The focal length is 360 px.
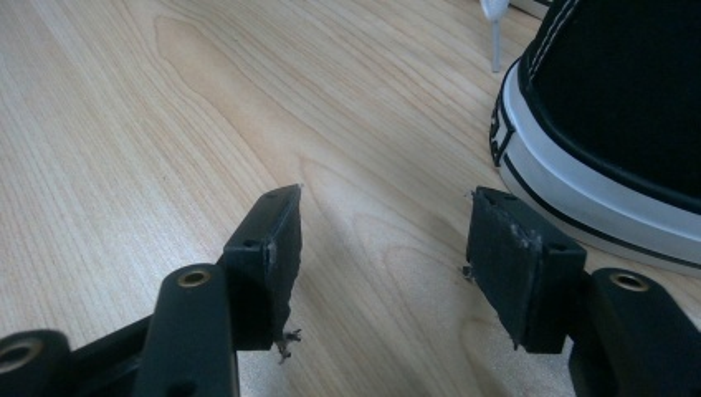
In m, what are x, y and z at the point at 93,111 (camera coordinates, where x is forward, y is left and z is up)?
(0.157, 0.113, 0.038)

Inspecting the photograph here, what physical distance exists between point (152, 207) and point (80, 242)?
27mm

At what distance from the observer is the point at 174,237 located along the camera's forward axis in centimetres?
12.2

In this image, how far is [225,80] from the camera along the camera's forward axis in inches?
6.17

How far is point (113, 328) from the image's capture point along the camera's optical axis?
0.109 meters

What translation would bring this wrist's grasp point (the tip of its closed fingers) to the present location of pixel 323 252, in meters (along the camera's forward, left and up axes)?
(0.001, 0.017, -0.011)

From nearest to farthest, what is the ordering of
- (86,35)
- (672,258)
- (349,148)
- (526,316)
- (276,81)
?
(526,316), (672,258), (349,148), (276,81), (86,35)

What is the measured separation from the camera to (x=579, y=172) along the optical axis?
85 mm

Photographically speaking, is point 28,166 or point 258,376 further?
point 28,166

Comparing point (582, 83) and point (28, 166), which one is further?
point (28, 166)

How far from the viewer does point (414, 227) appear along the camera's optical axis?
4.50 inches

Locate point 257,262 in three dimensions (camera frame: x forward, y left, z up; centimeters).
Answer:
(6.8, 1.8, -1.2)

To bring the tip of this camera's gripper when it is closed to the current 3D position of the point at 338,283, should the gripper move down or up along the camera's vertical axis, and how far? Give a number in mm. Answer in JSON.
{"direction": "down", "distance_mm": 19}

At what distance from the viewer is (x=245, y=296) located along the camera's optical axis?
0.070m

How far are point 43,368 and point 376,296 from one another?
7.5 centimetres

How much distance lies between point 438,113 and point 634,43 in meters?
0.070

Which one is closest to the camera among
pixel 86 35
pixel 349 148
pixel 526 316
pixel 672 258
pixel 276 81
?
pixel 526 316

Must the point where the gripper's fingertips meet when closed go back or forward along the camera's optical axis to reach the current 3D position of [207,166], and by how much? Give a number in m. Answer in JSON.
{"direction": "forward", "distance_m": 0.023}

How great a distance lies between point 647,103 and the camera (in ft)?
0.231

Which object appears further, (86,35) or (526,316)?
(86,35)

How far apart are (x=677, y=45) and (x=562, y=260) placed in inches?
1.71

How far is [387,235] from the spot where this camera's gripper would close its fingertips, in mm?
7

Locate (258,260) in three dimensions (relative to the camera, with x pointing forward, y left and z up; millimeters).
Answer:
(68, 17, -12)

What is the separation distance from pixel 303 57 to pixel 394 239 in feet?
0.310

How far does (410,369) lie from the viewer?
0.095 m

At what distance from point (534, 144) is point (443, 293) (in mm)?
48

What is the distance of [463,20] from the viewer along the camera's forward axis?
15.8 centimetres
